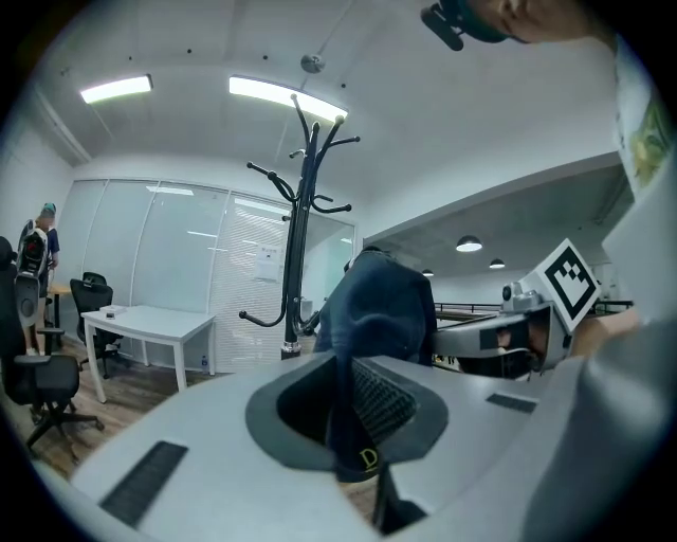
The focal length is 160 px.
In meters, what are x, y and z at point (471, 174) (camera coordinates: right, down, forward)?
(1.298, -0.949, 1.154)

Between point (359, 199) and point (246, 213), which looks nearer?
point (246, 213)

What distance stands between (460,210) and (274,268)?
92.02 inches

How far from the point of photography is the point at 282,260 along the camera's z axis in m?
2.116

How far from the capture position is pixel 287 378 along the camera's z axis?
0.069 m

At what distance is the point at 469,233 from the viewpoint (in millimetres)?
2954

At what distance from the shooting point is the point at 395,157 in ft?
7.205

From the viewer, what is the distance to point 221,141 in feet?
5.701

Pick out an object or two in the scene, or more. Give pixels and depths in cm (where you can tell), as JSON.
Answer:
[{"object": "coat stand", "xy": [298, 245], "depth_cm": 40.7}, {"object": "cap", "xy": [376, 312]}]

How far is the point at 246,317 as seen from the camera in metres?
0.366

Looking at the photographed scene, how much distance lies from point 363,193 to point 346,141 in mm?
2519

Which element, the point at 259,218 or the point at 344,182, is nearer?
the point at 259,218

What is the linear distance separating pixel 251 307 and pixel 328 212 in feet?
6.319

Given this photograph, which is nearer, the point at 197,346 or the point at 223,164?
the point at 197,346

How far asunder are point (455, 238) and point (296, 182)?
3625mm

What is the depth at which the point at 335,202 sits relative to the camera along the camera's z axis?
2505mm

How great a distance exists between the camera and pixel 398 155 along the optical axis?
2.126 m

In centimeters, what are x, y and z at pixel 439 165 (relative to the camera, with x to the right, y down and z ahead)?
(117.7, -123.1, 148.5)
